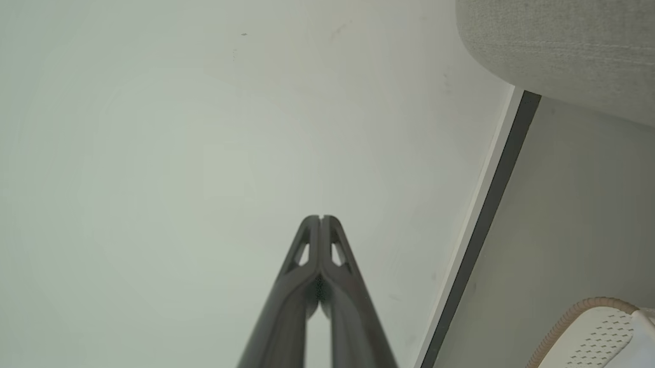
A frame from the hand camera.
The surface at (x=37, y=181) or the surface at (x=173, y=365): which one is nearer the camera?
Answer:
The surface at (x=37, y=181).
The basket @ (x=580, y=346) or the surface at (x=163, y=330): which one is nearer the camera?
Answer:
The basket @ (x=580, y=346).
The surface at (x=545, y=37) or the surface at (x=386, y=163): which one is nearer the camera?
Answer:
The surface at (x=545, y=37).
